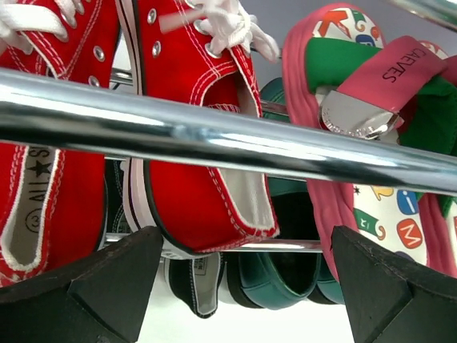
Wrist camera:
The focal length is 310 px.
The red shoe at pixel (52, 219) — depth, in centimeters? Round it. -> 12
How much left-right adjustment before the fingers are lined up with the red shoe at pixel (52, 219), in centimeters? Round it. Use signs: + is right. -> -8
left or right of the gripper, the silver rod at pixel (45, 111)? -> left
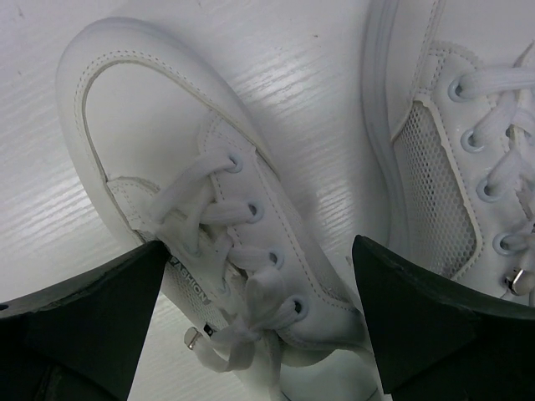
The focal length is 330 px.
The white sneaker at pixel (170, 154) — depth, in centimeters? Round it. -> 13
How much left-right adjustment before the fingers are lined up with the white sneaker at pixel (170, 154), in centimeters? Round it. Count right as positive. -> -3
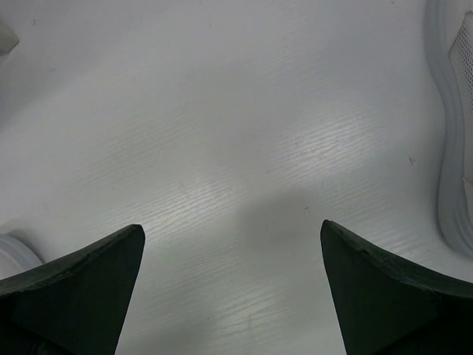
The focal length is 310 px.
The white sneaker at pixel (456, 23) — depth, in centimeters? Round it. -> 20
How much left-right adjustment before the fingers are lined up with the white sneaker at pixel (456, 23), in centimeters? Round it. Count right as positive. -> 15
